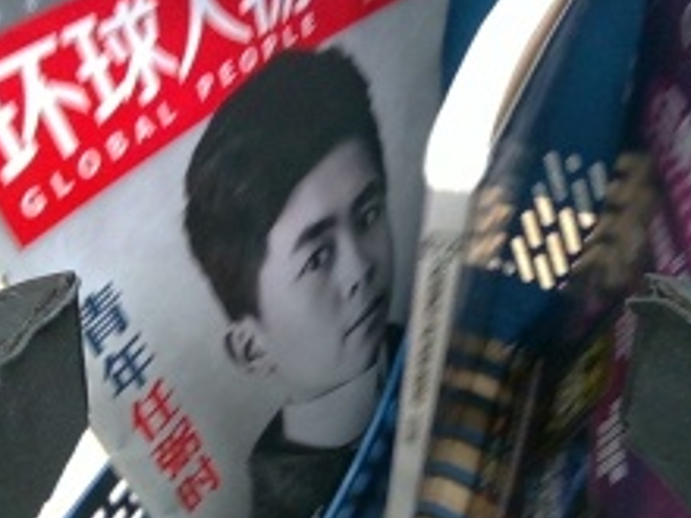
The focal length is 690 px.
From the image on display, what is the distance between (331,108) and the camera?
0.258m

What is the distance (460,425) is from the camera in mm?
377

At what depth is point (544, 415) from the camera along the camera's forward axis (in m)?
0.289

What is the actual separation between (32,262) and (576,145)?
0.239m

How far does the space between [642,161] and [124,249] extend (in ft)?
0.635

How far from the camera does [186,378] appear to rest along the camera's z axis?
22.5 centimetres

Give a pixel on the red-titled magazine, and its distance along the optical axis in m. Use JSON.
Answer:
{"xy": [227, 202], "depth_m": 0.226}

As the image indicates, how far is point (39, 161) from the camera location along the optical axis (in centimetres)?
17.1

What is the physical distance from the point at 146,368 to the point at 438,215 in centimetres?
13.2

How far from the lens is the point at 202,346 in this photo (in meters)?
0.229

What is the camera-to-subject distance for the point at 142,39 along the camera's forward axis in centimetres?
18.8

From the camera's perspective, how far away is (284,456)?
0.271m

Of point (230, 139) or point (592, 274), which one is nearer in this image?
point (230, 139)

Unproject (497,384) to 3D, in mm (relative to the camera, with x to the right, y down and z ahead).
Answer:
(86, 72, 398)

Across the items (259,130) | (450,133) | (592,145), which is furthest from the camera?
(592,145)

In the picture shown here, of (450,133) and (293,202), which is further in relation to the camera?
(293,202)

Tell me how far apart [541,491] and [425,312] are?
0.151 metres

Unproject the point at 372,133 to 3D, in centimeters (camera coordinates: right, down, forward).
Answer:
(1.0, -5.1, 28.2)
